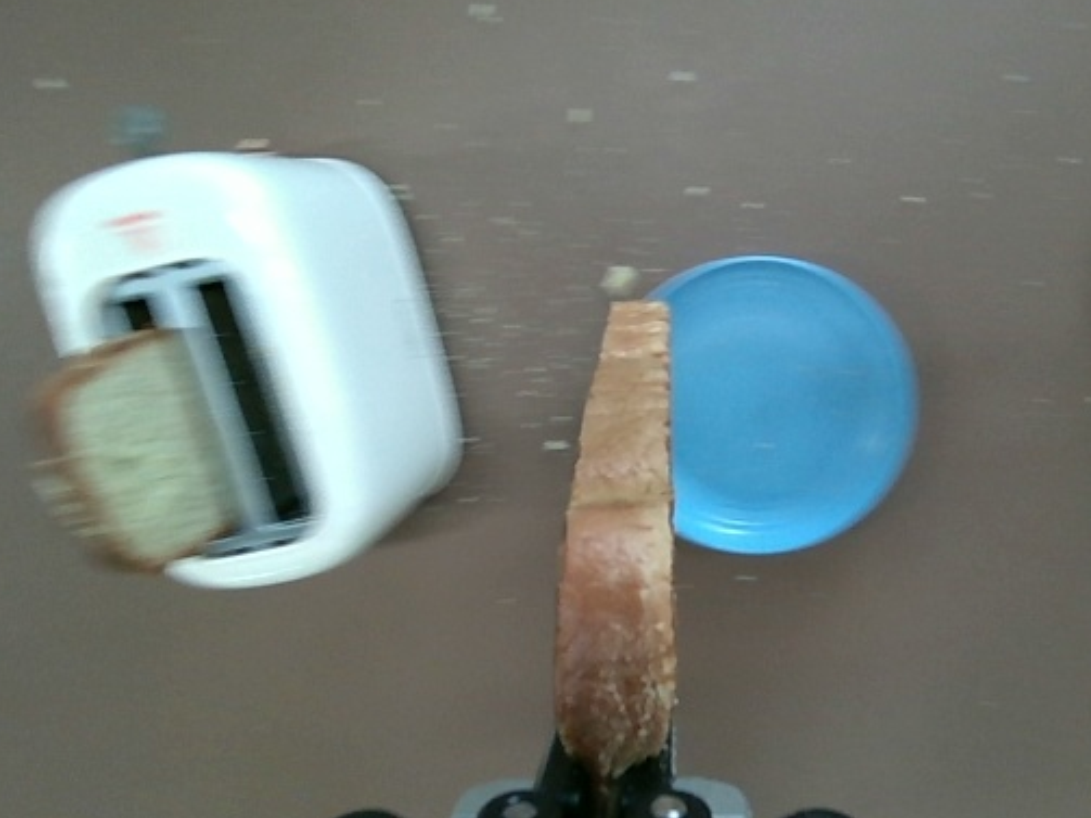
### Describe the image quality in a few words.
Dim, with noticeable motion blur.

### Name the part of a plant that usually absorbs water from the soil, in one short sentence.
The roots usually absorb water from the soil.

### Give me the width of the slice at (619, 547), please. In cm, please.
Looks like 1.9 cm.

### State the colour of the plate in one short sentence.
The plate is blue.

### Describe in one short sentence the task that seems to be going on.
A gripper is moving slices of bread between a toaster and a plate.

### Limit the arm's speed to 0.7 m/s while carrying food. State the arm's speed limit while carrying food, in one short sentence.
The arm's speed limit is 0.7 m/s while carrying food.

